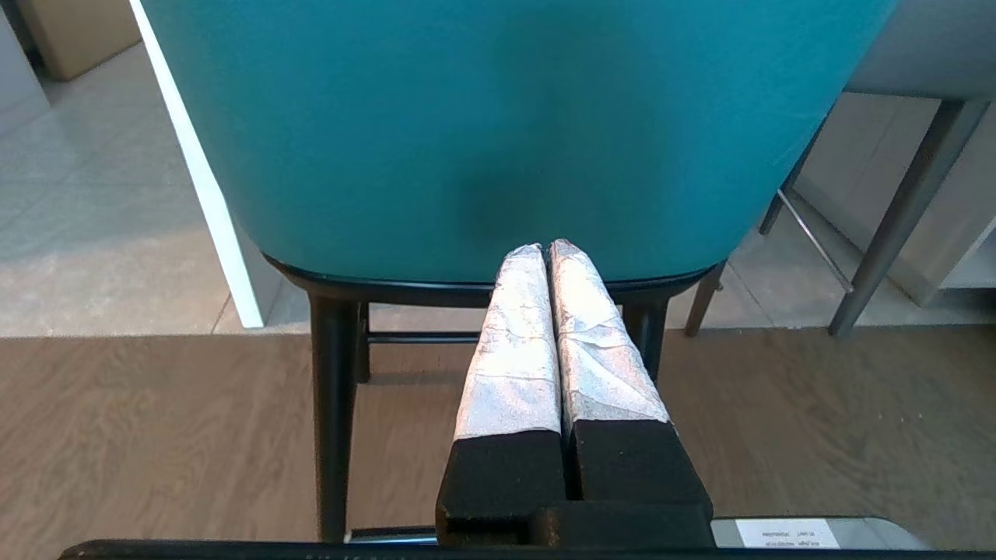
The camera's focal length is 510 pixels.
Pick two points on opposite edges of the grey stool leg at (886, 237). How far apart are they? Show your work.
Real size ≈ 51.7 cm
Endpoints: (831, 334), (965, 102)
Apparent size = √((965 − 831)² + (334 − 102)²) = 268 px
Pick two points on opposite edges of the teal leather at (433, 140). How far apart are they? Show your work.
Real size ≈ 33.6 cm
Endpoints: (200, 140), (808, 140)
Apparent size = 808 − 200 = 608 px
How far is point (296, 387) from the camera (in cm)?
93.7
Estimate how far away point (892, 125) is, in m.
1.251
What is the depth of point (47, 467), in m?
0.785
